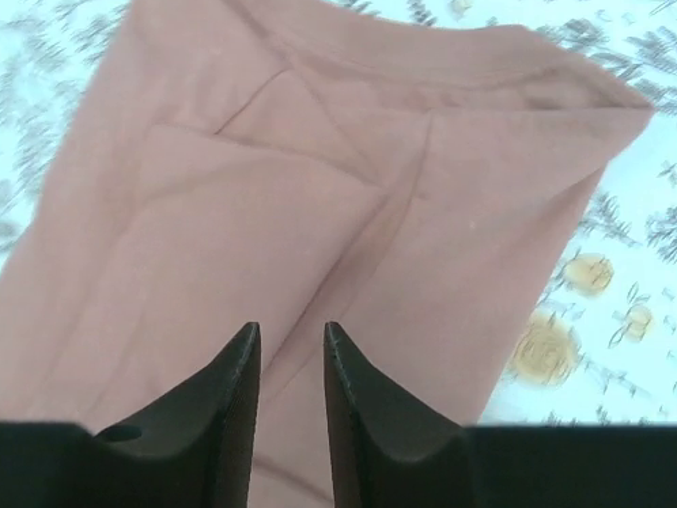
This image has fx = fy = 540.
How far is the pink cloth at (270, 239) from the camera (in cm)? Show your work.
True span ≈ 24.0 cm
Edge pixels: (70, 126), (501, 370)
Span in pixels = √((501 - 70)² + (370 - 126)²) = 495 px
Depth = focal length × true span / span in pixels = 540 × 24.0 / 495 = 26.2 cm
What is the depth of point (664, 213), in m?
0.221
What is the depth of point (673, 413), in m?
0.211
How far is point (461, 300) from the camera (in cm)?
23.1
